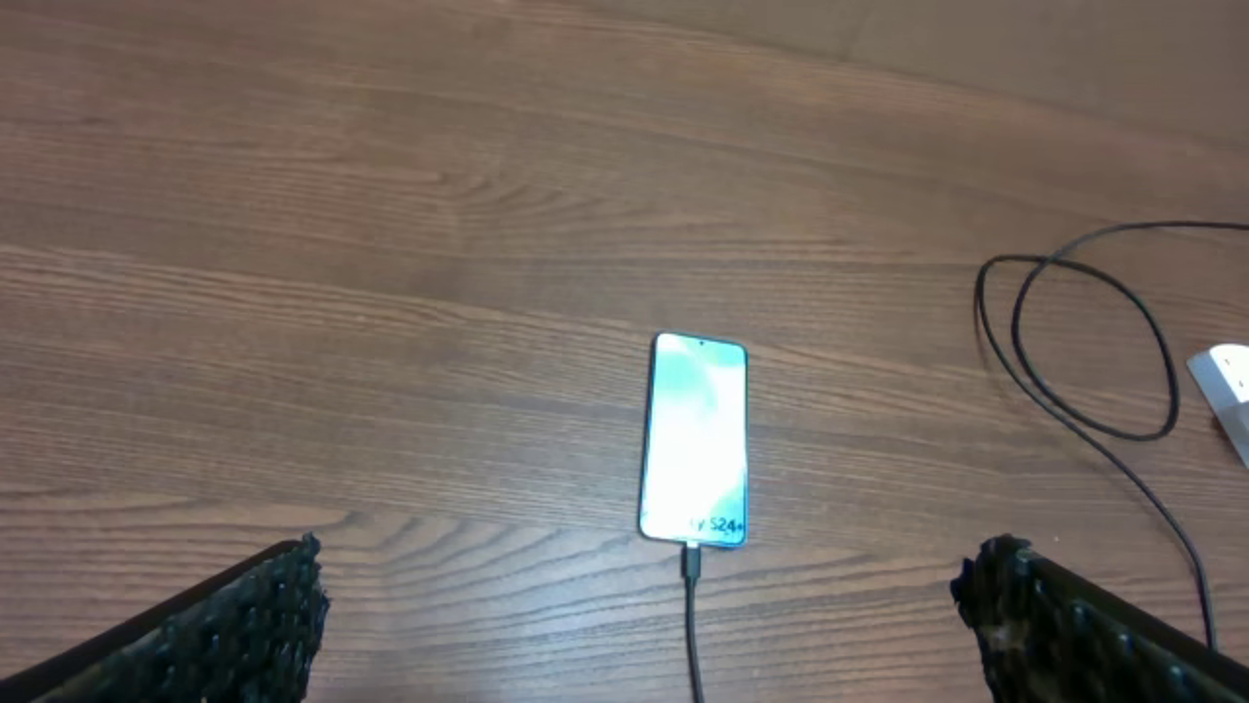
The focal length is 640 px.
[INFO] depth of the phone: 444 millimetres
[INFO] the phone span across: 75 millimetres
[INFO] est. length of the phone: 156 millimetres
